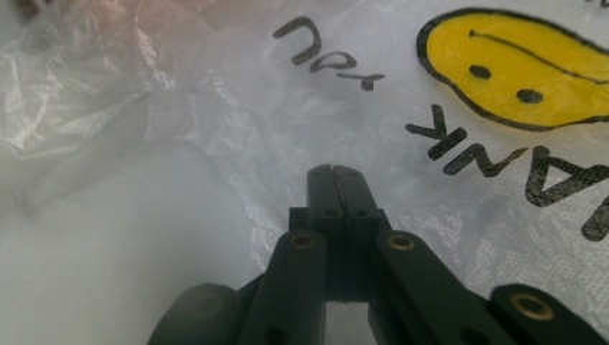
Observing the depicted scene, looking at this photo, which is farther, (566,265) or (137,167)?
(137,167)

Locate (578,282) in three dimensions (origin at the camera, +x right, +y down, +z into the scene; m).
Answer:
(0.098, 0.039, 0.111)

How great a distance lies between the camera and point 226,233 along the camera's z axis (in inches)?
5.69

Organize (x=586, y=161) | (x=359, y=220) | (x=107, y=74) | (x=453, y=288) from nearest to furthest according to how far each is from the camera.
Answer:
(x=453, y=288) → (x=359, y=220) → (x=586, y=161) → (x=107, y=74)

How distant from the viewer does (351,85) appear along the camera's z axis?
18.1 centimetres

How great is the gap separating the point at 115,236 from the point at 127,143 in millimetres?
52

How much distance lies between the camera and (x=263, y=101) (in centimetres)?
17.9

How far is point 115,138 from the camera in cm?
17.1

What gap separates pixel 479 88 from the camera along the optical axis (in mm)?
171

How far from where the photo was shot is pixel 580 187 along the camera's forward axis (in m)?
0.137

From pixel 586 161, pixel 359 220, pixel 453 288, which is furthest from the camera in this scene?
pixel 586 161

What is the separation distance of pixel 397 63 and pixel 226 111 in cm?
10.4

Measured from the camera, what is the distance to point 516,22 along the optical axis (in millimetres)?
190

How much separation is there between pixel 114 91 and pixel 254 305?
189 millimetres

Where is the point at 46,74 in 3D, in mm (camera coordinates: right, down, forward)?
(-164, -63, 198)

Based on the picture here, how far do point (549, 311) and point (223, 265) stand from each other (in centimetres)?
11.7

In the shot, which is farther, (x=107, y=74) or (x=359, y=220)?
(x=107, y=74)

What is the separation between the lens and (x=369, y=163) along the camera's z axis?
156mm

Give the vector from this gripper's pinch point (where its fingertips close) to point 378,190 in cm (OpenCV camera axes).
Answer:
(2.6, 0.2, 3.4)

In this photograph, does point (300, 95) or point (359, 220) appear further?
point (300, 95)

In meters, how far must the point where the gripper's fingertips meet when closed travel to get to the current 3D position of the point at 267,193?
0.046

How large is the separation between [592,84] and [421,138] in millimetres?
96

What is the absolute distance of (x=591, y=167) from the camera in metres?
0.140

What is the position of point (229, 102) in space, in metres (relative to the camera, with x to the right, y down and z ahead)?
(-0.043, -0.040, 0.179)

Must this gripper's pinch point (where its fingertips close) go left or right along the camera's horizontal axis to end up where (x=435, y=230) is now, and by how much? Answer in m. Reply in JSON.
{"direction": "right", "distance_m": 0.043}

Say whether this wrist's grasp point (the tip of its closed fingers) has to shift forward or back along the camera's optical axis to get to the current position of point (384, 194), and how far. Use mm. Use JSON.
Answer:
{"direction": "forward", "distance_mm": 32}

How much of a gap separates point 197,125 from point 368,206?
0.121 m
